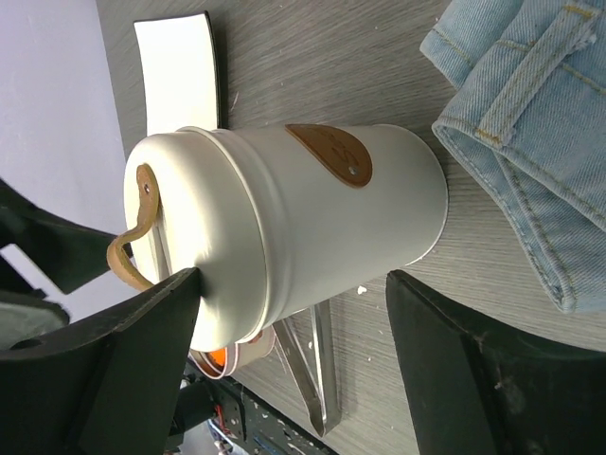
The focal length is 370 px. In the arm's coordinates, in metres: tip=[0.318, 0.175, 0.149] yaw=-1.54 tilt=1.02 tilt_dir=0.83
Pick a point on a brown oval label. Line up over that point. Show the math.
Brown oval label: pixel (344, 155)
Where the gripper would land: (459, 226)
Gap right in the image ≈ -0.026 m
Gap up in the image ≈ 0.045 m
Image right, in the arm's axes = (cos(yaw), sin(yaw)) = (cos(-1.54), sin(-1.54)) = (0.031, -1.000)
Image up, in the arm's axes = (-sin(yaw), cos(yaw)) = (1.000, 0.031)
Move = gap right · image right + gap up · image up = -0.026 · (0.031, -1.000) + 0.045 · (1.000, 0.031) = (0.044, 0.027) m
New position = tip + move = (0.318, 0.175) + (0.044, 0.027) = (0.362, 0.202) m
Distance to move = √(0.044² + 0.027²) = 0.052 m
Lined up to begin with (within 0.02 m)? 0.052 ≥ 0.02, so no
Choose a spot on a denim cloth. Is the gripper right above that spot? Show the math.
Denim cloth: pixel (523, 123)
Where the gripper would land: (459, 226)
Gap right in the image ≈ 0.050 m
Gap up in the image ≈ 0.059 m
Image right, in the arm's axes = (cos(yaw), sin(yaw)) = (cos(-1.54), sin(-1.54)) = (0.031, -1.000)
Image up, in the arm's axes = (-sin(yaw), cos(yaw)) = (1.000, 0.031)
Move = gap right · image right + gap up · image up = 0.050 · (0.031, -1.000) + 0.059 · (1.000, 0.031) = (0.061, -0.048) m
New position = tip + move = (0.318, 0.175) + (0.061, -0.048) = (0.379, 0.127) m
Distance to move = √(0.061² + (-0.048)²) = 0.078 m
Lined up (within 0.02 m)? 0.078 ≥ 0.02, so no
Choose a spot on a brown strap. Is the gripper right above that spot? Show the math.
Brown strap: pixel (118, 261)
Where the gripper would land: (459, 226)
Gap right in the image ≈ -0.059 m
Gap up in the image ≈ 0.002 m
Image right, in the arm's axes = (cos(yaw), sin(yaw)) = (cos(-1.54), sin(-1.54)) = (0.031, -1.000)
Image up, in the arm's axes = (-sin(yaw), cos(yaw)) = (1.000, 0.031)
Move = gap right · image right + gap up · image up = -0.059 · (0.031, -1.000) + 0.002 · (1.000, 0.031) = (0.000, 0.059) m
New position = tip + move = (0.318, 0.175) + (0.000, 0.059) = (0.318, 0.234) m
Distance to move = √(0.000² + 0.059²) = 0.059 m
Lined up (within 0.02 m)? 0.059 ≥ 0.02, so no
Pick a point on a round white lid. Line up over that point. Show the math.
Round white lid: pixel (204, 229)
Where the gripper would land: (459, 226)
Gap right in the image ≈ -0.019 m
Gap up in the image ≈ 0.020 m
Image right, in the arm's axes = (cos(yaw), sin(yaw)) = (cos(-1.54), sin(-1.54)) = (0.031, -1.000)
Image up, in the arm's axes = (-sin(yaw), cos(yaw)) = (1.000, 0.031)
Move = gap right · image right + gap up · image up = -0.019 · (0.031, -1.000) + 0.020 · (1.000, 0.031) = (0.019, 0.020) m
New position = tip + move = (0.318, 0.175) + (0.019, 0.020) = (0.337, 0.195) m
Distance to move = √(0.019² + 0.020²) = 0.028 m
Lined up to begin with (within 0.02 m)? 0.028 ≥ 0.02, so no
